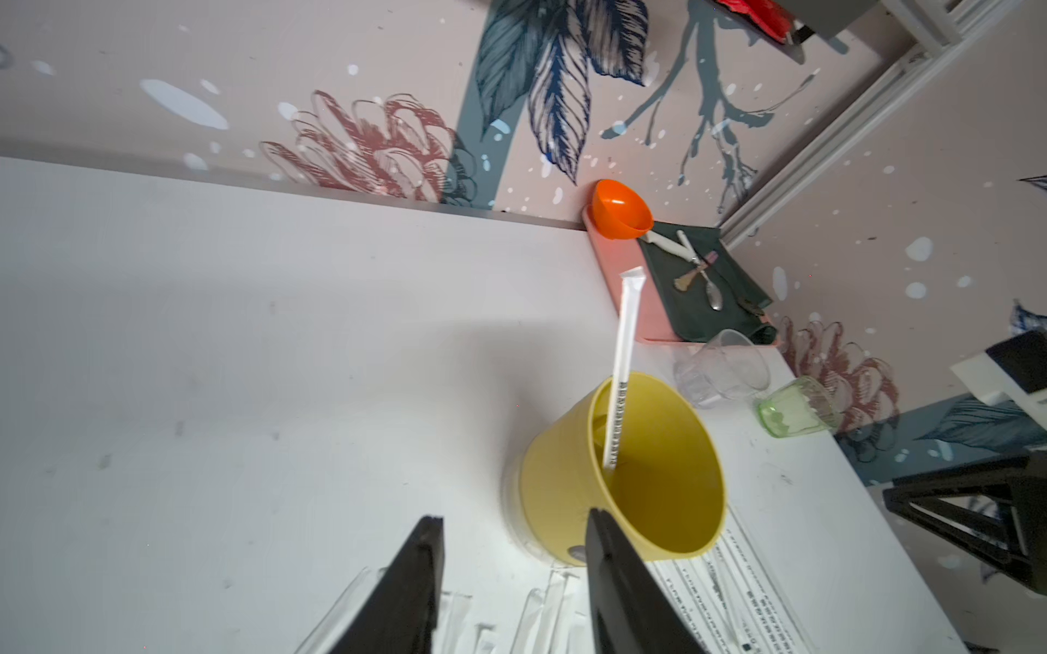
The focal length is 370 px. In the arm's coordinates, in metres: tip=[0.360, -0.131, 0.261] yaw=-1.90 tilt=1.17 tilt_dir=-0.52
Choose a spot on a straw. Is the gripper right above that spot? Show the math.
Straw: pixel (634, 278)
Where the gripper would land: (381, 591)
Offset right in the image ~ 0.092 m
Offset up in the image ~ 0.139 m
Image right, in the arm's axes = (cos(yaw), sin(yaw)) = (cos(-1.90), sin(-1.90)) = (-0.323, -0.946)
Image up, in the arm's axes = (-sin(yaw), cos(yaw)) = (0.946, -0.323)
Move = offset right * image right + offset up * image up = 0.092 * (-0.323, -0.946) + 0.139 * (0.946, -0.323) = (0.102, -0.132) m
Target = tip + move = (0.360, -0.131) + (0.102, -0.132) = (0.462, -0.263) m
Distance to move = sqrt(0.102**2 + (-0.132)**2) = 0.167 m
Lined up (within 0.02 m)? 0.167 >= 0.02, so no
